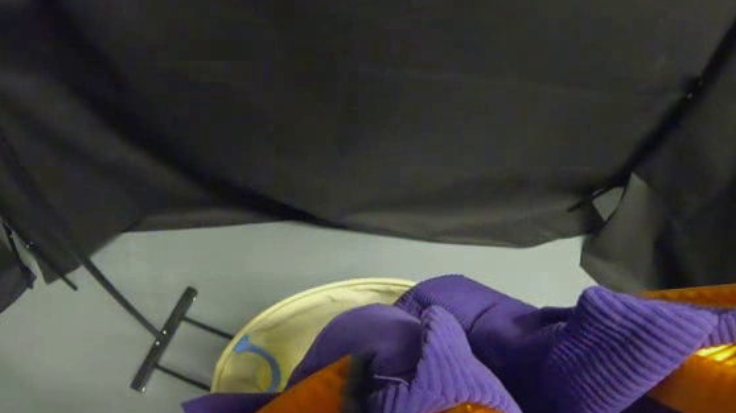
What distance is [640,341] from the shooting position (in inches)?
4.22

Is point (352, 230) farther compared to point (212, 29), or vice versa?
point (352, 230)

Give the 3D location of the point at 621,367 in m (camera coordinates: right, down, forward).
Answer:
(0.079, 0.061, 0.108)

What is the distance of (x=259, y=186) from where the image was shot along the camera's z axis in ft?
2.684

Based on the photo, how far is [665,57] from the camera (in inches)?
22.08

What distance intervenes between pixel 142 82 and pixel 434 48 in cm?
47.5

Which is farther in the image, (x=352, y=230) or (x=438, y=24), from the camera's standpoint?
(x=352, y=230)

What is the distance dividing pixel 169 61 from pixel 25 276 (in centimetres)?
86.8

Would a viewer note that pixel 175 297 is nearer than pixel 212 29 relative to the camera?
No

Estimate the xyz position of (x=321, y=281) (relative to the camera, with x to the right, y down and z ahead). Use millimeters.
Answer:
(-103, 193, 927)

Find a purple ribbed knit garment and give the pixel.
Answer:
(551, 347)

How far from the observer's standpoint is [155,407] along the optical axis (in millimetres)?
762

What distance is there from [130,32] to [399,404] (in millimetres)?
658

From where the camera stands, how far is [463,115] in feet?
2.240

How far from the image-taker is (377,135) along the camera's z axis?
71.6cm

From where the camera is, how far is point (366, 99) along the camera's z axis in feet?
2.137

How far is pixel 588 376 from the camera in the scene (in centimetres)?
11.5

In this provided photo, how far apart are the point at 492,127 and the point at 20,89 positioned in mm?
879
